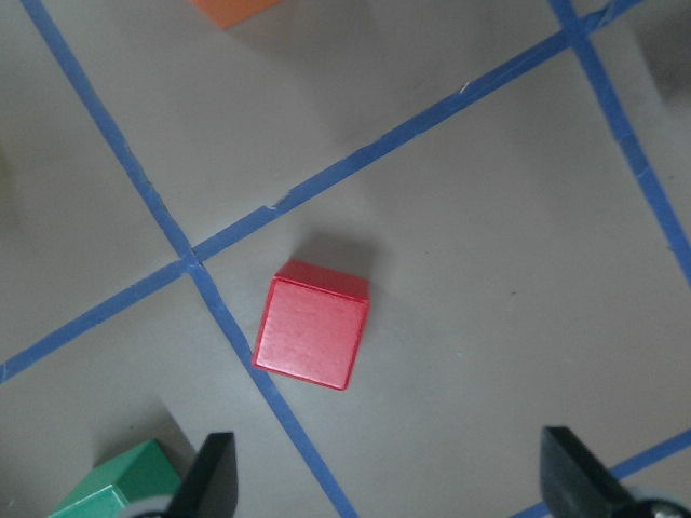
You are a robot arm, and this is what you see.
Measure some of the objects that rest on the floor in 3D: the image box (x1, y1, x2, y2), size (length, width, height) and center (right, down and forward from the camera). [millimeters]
1. red cube: [253, 260, 369, 390]; [51, 48, 48]; [-16, 31, 268] mm

